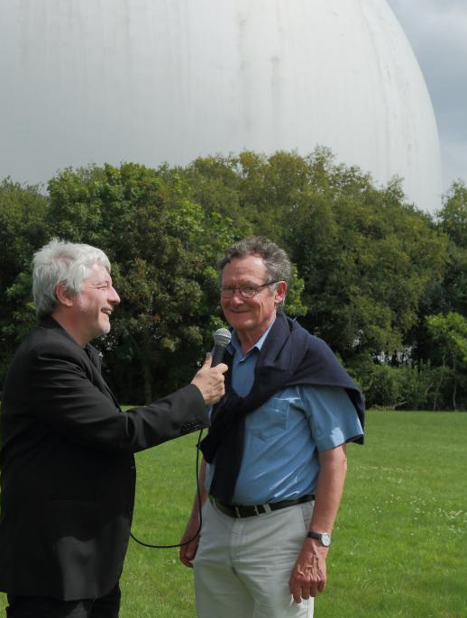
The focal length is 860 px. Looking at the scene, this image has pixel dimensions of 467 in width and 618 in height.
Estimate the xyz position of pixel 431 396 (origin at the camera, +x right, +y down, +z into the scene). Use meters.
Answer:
(7.29, 3.24, 31.88)

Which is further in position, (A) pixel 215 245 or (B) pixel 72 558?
(A) pixel 215 245

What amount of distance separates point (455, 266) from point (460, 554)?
3020cm

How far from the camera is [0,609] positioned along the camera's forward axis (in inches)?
209

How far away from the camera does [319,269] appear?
30.3 meters

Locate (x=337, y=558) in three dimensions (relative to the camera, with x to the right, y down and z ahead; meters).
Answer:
(0.80, 1.92, 6.67)

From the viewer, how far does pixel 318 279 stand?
30.1 metres

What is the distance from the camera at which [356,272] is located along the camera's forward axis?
30030mm

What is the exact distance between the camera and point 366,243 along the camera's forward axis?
30.1 metres

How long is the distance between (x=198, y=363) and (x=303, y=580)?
24063 mm

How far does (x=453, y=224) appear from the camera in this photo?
39661 mm

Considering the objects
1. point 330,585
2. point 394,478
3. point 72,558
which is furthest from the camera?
point 394,478

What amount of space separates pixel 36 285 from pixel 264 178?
3080 cm

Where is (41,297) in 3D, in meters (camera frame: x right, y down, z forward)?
(-0.71, -0.04, 3.18)

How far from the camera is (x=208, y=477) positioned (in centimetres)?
352

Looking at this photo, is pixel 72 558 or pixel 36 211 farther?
pixel 36 211

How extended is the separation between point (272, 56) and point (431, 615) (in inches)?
1674

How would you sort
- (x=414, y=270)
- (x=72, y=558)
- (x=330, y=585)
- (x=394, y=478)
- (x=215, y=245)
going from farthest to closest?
(x=414, y=270) > (x=215, y=245) > (x=394, y=478) > (x=330, y=585) > (x=72, y=558)

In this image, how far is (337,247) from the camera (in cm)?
3003

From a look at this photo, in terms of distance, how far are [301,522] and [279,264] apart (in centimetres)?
99

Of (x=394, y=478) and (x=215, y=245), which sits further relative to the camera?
(x=215, y=245)

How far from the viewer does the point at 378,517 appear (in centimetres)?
831

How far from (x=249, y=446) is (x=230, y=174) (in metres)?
31.8
